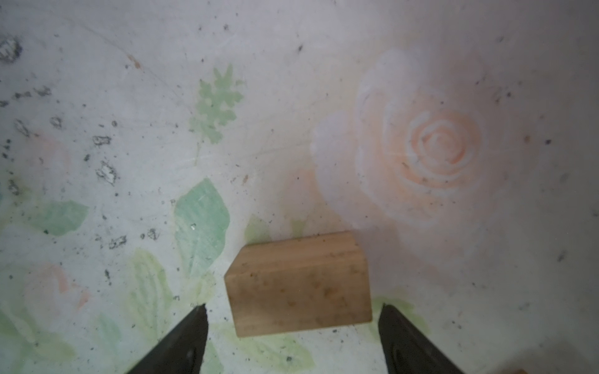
the plain tan rectangular wooden block measured length (centimeters) = 6.1
